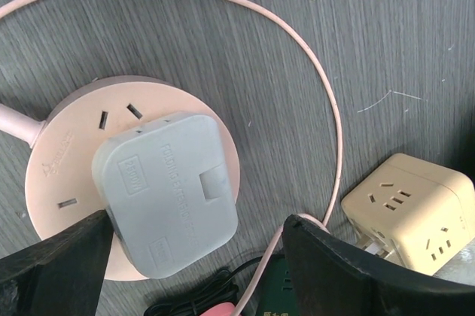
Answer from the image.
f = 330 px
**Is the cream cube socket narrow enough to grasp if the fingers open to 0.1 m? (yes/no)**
Yes.

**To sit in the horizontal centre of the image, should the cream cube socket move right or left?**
Left.

